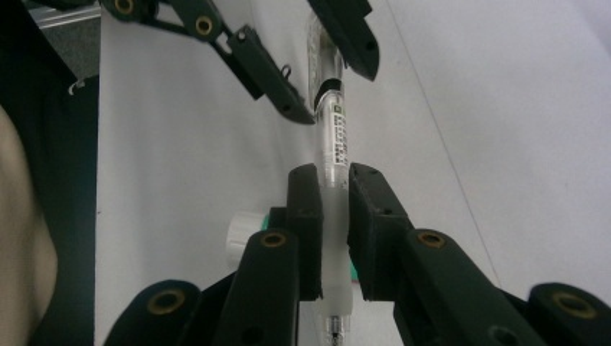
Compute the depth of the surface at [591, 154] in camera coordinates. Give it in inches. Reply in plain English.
Roughly 6.7 inches from the viewpoint.
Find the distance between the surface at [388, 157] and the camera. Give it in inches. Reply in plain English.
Estimated at 7.0 inches.
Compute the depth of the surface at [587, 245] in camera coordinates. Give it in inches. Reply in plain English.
Close to 6.1 inches.
